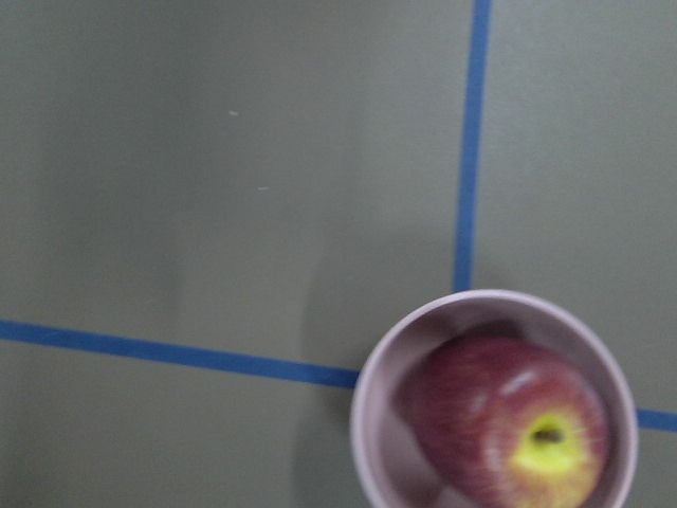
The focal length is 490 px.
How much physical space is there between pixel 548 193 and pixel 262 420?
0.196m

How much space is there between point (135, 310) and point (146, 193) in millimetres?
63

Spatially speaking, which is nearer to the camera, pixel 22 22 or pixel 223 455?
pixel 223 455

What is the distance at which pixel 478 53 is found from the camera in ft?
0.909

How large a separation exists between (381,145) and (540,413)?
15.5cm

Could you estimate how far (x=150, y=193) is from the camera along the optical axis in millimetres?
263

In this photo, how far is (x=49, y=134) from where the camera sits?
0.866 feet

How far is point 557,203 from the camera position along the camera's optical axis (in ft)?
0.887

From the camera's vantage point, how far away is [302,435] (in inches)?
9.96

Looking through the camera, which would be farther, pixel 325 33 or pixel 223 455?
pixel 325 33

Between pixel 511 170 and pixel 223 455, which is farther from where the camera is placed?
pixel 511 170

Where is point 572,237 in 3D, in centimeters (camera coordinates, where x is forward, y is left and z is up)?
(26.9, -12.8, 1.0)

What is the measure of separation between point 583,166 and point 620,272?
6.2cm

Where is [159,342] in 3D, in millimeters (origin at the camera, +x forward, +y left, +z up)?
(255, 93, -45)

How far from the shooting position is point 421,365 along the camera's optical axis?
243 millimetres

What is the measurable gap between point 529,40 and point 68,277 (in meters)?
0.284

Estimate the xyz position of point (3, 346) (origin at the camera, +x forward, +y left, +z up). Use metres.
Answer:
(0.253, 0.173, -0.047)

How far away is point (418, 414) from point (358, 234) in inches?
3.80

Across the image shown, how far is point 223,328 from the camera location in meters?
0.258

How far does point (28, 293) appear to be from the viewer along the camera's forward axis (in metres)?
0.256

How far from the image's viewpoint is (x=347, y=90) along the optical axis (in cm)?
27.2
